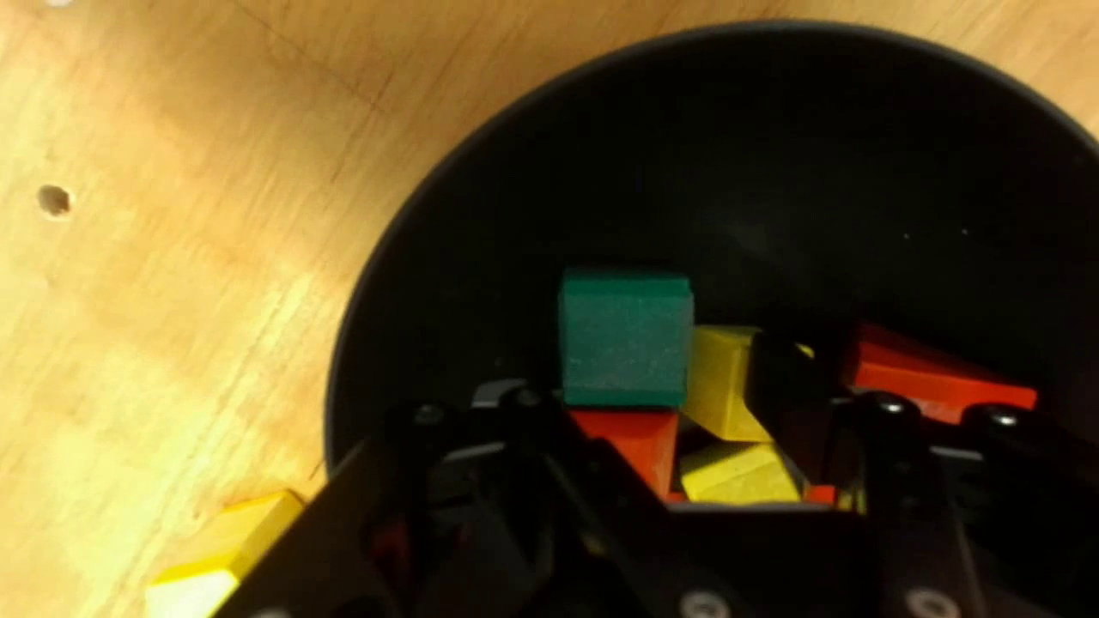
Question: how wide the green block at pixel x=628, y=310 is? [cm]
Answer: ~3.3 centimeters

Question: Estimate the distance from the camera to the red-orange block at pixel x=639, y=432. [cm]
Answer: ~15.9 centimeters

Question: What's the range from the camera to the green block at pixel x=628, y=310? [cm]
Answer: ~15.8 centimeters

